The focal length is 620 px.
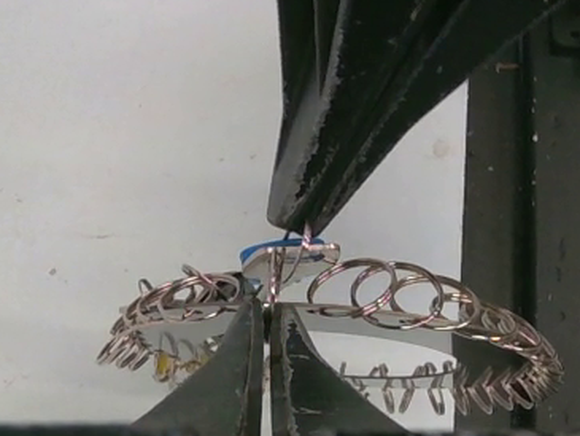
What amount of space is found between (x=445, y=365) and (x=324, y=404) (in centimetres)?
27.5

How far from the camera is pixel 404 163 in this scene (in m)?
0.402

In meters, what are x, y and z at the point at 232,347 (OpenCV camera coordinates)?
(-0.011, 0.024, 0.113)

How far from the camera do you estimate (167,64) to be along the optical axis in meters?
0.440

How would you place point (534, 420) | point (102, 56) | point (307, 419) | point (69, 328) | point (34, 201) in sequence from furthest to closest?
point (102, 56)
point (34, 201)
point (69, 328)
point (534, 420)
point (307, 419)

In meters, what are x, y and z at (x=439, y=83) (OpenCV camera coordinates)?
(0.029, -0.026, 0.122)

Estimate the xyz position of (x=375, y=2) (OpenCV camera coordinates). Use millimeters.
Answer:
(15, -38, 110)

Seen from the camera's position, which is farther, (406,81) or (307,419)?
(406,81)

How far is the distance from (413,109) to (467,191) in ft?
0.931

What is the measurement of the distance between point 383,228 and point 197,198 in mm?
119

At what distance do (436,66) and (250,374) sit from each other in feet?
0.218

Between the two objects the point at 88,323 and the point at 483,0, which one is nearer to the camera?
the point at 483,0

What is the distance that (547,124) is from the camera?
40.6 cm

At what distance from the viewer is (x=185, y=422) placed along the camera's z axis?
79mm

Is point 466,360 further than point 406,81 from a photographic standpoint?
Yes

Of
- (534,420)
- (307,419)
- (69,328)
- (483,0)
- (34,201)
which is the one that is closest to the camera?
(307,419)

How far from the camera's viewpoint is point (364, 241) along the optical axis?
0.382m

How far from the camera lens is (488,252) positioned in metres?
0.378

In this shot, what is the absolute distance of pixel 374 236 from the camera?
1.256 ft

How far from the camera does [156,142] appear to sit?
1.363 ft

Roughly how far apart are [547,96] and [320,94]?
1.090 feet

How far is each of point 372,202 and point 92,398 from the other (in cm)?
20.4

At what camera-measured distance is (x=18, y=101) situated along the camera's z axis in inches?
17.06
